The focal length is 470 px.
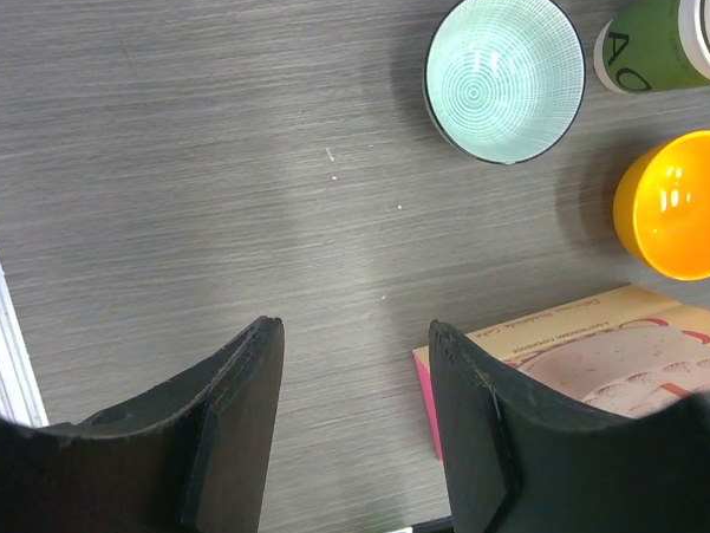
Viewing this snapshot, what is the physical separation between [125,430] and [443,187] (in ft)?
1.090

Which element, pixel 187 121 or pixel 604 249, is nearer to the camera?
pixel 187 121

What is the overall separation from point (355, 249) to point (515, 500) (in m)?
0.302

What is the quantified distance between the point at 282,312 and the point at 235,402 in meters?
0.274

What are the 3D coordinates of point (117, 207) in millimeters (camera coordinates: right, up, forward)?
(-170, 42, 335)

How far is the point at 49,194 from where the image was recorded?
327mm

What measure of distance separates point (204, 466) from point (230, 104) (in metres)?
0.305

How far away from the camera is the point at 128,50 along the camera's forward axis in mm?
319

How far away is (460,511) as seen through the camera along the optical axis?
10.3cm

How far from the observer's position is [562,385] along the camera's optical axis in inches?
11.02

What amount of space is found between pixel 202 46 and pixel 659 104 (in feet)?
1.206

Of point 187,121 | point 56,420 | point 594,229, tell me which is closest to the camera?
point 187,121

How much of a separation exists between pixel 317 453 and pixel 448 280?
0.182m

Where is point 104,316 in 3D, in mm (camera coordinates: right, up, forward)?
(-186, -37, 346)

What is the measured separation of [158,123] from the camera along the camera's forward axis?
330 mm

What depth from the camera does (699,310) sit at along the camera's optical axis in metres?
0.335

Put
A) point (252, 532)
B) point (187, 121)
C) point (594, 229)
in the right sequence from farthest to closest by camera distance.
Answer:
1. point (594, 229)
2. point (187, 121)
3. point (252, 532)

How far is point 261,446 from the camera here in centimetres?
11.8

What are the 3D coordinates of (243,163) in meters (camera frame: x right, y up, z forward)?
(-0.081, 0.075, 0.342)

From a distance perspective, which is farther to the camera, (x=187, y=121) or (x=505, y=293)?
(x=505, y=293)

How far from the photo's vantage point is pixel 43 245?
13.07 inches

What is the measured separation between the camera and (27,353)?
1.127 feet

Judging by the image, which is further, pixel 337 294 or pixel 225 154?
pixel 337 294
